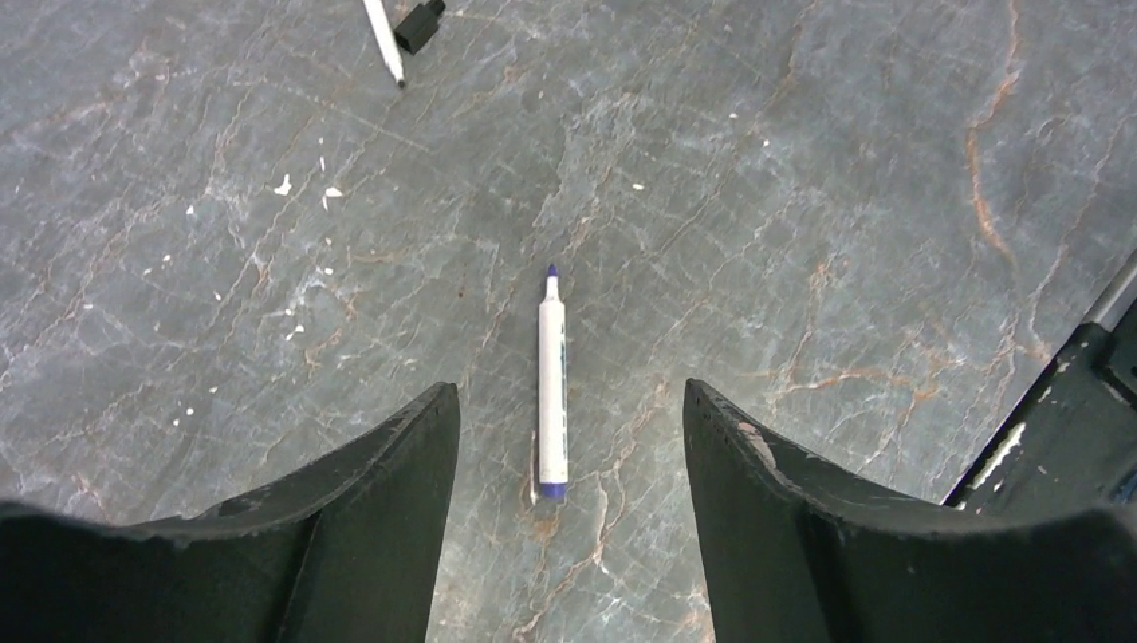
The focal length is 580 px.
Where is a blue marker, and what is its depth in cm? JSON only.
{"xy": [550, 311], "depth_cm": 28.5}
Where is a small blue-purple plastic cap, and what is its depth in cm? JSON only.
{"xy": [554, 489], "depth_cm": 26.7}
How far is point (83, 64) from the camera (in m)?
0.300
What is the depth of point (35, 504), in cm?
25.4
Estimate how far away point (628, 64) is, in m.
0.329
